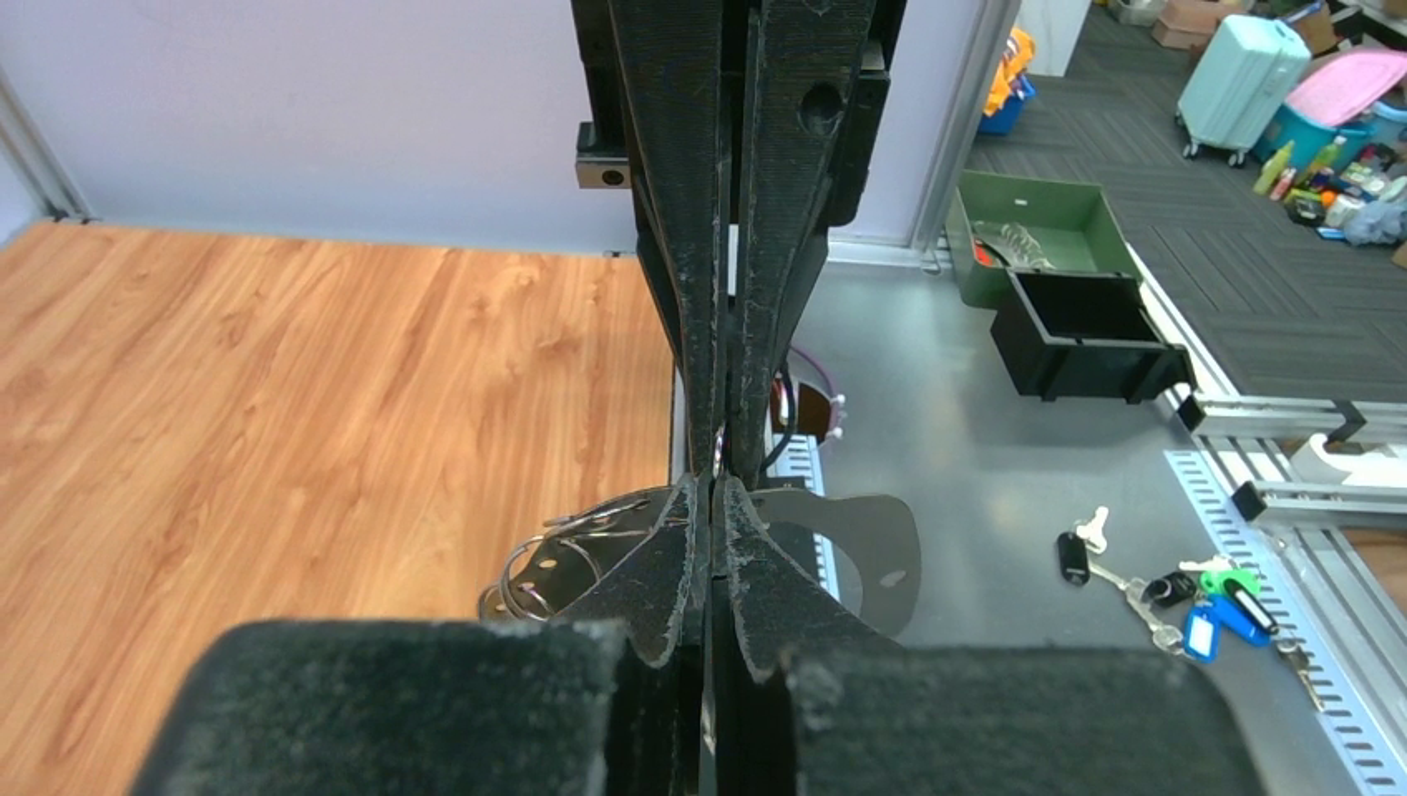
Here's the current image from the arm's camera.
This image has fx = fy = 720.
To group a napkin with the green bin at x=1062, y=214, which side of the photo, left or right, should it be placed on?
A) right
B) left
A
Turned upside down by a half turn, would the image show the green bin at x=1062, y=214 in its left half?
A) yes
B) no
A
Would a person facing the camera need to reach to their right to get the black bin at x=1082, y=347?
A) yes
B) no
B
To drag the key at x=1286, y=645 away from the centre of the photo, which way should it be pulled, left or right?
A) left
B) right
B
